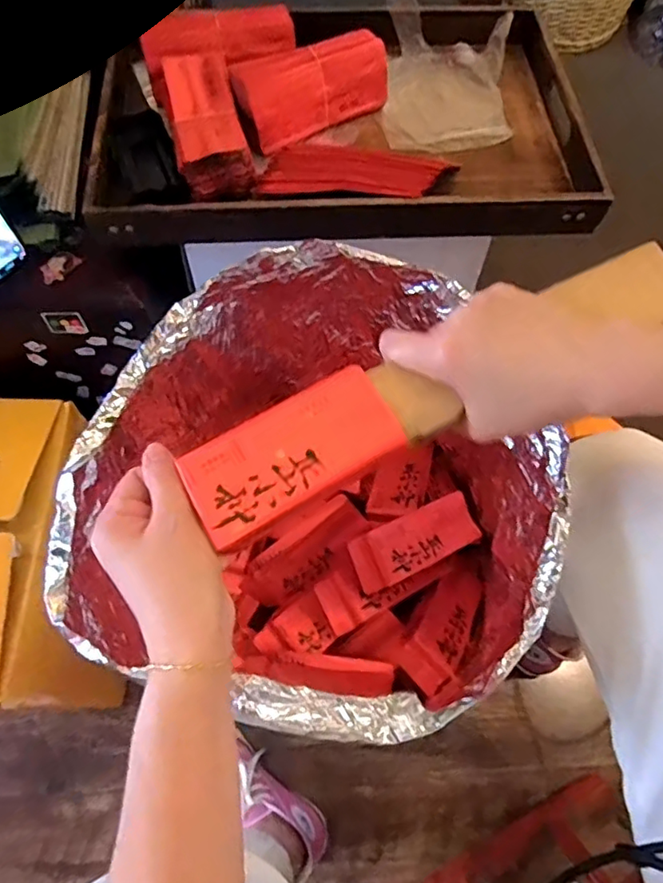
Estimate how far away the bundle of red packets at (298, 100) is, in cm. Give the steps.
Endpoints: (236, 102), (387, 60)
True span: about 15.8 cm
Span in pixels = sqrt((387 - 236)^2 + (102 - 60)^2) = 157 px
Focal length: about 570 px
Distance = focal length * true span / span in pixels = 570 * 15.8 / 157 = 57.4 cm
